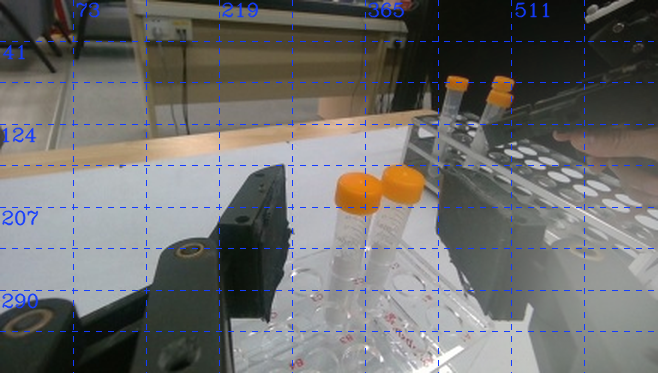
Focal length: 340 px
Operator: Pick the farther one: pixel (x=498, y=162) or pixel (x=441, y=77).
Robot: pixel (x=441, y=77)
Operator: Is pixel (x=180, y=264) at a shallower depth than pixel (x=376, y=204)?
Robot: yes
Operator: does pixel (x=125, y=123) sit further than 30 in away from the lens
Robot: yes
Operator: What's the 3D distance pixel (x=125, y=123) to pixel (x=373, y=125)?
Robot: about 77.1 in
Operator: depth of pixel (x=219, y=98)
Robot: about 60.4 in
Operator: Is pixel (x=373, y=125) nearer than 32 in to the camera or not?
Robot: yes
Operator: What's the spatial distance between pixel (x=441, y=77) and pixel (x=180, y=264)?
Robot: about 62.3 in
